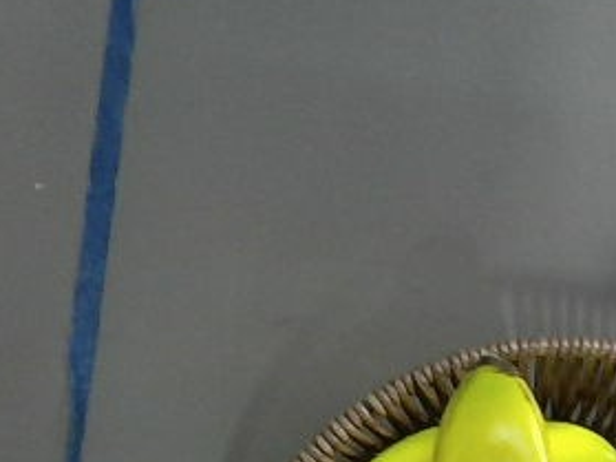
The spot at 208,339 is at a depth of thirty-seven centimetres.
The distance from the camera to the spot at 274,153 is thirty-seven centimetres.
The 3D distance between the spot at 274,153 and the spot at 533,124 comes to nine centimetres.
